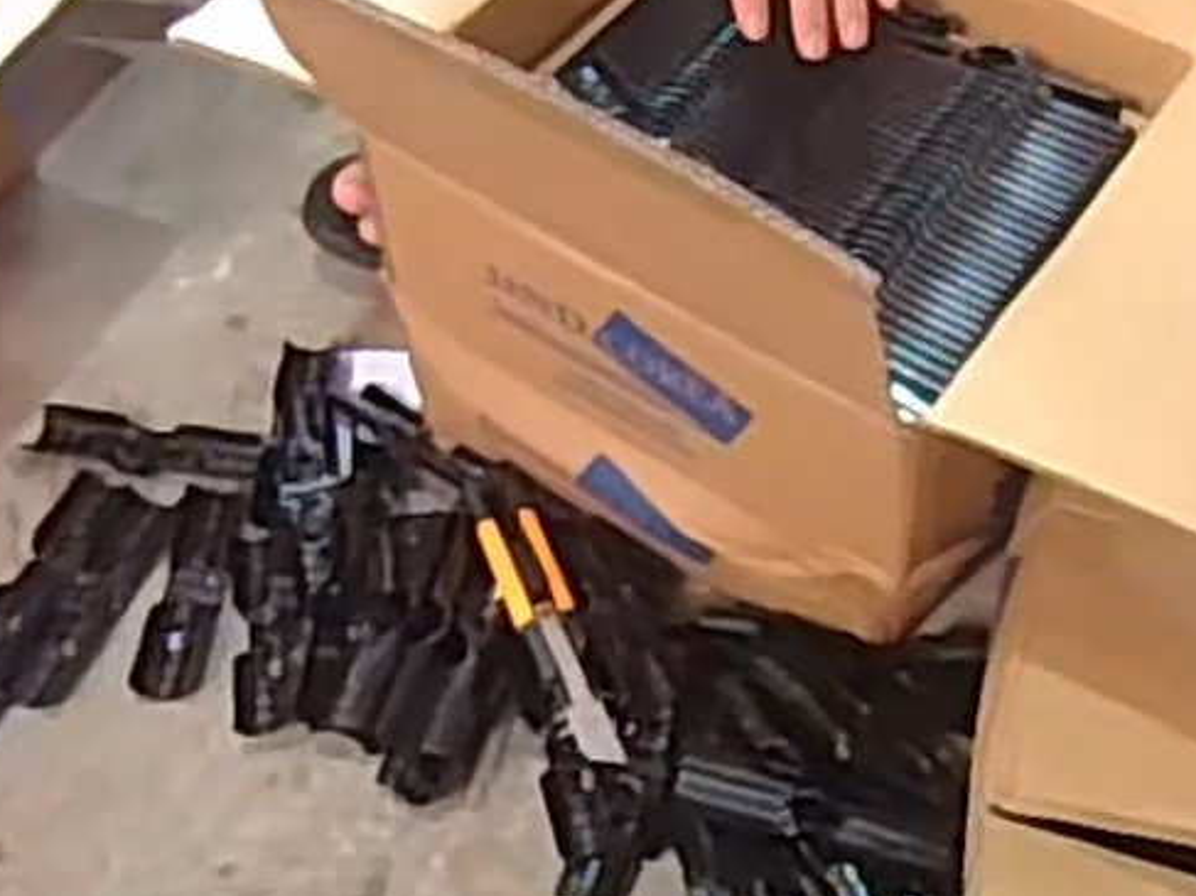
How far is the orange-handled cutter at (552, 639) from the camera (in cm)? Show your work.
Opposite edges: (493, 515), (605, 767)
Actual size across the line of sight ≈ 13.8 cm
Size in the image = √((605 - 493)² + (767 - 515)²) = 276 px
Focal length ≈ 1900 px
Distance from the camera = focal length × actual size / size in the image = 1900 × 13.8 / 276 = 95.0 cm
